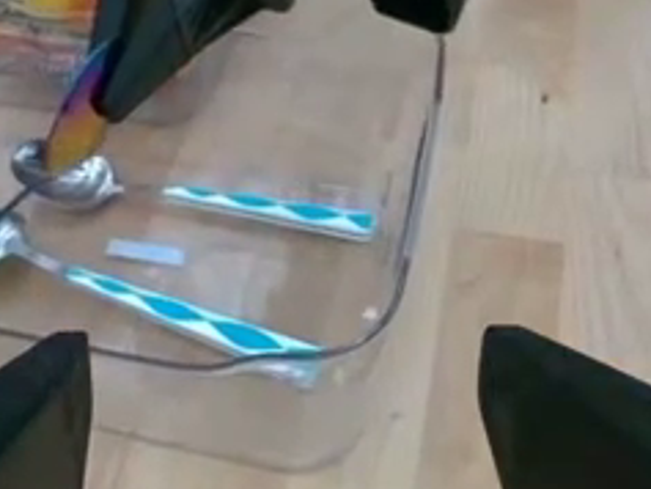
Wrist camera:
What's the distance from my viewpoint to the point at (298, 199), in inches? around 17.0 inches
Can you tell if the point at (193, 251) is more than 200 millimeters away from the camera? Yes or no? yes
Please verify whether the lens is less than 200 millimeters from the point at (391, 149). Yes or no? no
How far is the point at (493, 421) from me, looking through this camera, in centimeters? around 10.8 centimeters
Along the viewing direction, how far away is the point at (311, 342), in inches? around 15.2 inches
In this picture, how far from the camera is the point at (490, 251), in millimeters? around 415 millimeters
